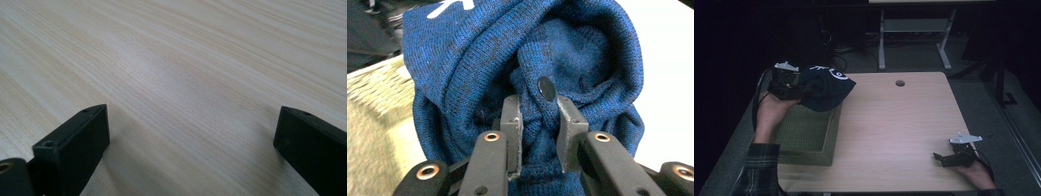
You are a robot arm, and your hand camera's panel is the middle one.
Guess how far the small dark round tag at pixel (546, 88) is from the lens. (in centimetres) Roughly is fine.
Estimated at 9 cm.
